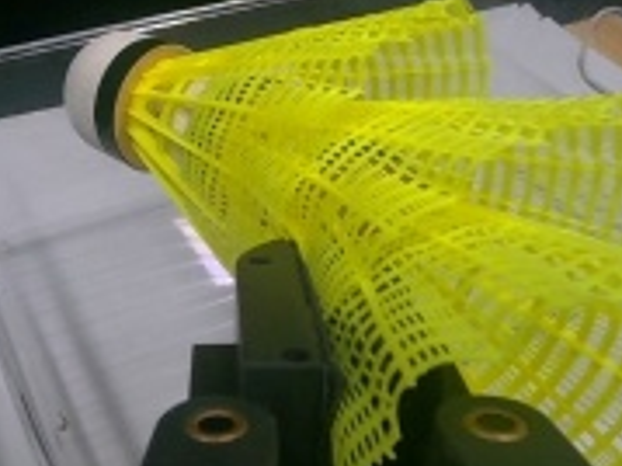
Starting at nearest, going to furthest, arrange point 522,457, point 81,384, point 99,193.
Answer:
point 522,457
point 81,384
point 99,193

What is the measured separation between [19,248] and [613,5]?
24.8 centimetres

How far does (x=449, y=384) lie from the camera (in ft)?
0.254

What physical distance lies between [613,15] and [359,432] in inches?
11.15

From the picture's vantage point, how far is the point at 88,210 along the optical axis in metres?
0.287

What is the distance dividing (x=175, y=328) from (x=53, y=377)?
4.3 centimetres

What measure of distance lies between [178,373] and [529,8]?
24.5cm

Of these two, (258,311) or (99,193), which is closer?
(258,311)

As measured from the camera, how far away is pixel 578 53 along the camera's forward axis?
0.359m

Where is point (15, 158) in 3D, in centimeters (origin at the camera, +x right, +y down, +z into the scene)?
(-10.8, -2.7, 26.7)

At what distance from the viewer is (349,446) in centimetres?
7.9

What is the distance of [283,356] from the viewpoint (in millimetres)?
77

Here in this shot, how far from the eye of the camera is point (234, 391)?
0.081 meters

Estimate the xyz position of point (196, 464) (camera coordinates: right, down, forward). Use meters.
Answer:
(-0.010, 0.019, 0.062)

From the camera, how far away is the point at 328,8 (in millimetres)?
282

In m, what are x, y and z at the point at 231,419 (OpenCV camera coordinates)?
(-0.008, 0.017, 0.069)

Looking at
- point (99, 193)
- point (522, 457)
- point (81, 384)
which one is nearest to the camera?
point (522, 457)

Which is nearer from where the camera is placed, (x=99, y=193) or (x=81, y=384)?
(x=81, y=384)

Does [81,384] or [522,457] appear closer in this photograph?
[522,457]

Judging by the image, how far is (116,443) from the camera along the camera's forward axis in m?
0.219

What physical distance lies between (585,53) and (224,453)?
325mm

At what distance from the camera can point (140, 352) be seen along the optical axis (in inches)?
9.57
